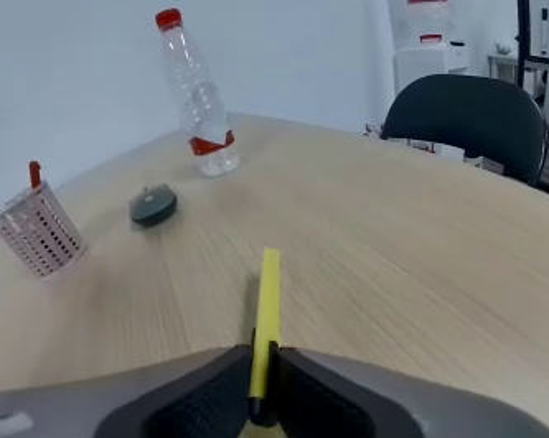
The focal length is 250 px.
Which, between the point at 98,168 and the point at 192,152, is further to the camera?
the point at 98,168

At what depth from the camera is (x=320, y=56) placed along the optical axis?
907 mm

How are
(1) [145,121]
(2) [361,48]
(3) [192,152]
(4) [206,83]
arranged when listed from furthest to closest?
1. (2) [361,48]
2. (1) [145,121]
3. (3) [192,152]
4. (4) [206,83]

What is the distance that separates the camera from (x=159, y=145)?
0.645 metres

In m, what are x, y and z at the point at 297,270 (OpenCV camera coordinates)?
(0.016, 0.036, 0.169)

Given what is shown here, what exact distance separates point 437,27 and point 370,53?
1.114 ft

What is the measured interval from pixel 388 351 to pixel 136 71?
0.900m

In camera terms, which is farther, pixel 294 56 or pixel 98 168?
pixel 294 56

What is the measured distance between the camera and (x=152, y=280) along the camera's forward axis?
0.633ft

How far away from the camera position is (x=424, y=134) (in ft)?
1.926

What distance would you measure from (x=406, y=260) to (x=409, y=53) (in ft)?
4.189

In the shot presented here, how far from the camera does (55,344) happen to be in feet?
0.486

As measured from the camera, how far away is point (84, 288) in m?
0.202

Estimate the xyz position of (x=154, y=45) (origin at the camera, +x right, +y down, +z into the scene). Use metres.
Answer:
(-0.369, -0.546, 0.643)

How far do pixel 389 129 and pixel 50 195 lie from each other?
759mm

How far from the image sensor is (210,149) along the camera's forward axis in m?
0.323

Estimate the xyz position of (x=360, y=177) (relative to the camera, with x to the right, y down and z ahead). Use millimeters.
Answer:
(90, -45, 255)

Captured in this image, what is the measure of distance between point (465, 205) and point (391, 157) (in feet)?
0.381

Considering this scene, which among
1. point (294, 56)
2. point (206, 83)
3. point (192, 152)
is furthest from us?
point (294, 56)

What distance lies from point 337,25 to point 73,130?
1.054 metres

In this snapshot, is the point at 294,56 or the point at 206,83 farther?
the point at 294,56

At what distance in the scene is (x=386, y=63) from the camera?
105.7 cm

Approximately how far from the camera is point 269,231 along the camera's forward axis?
21.4 cm
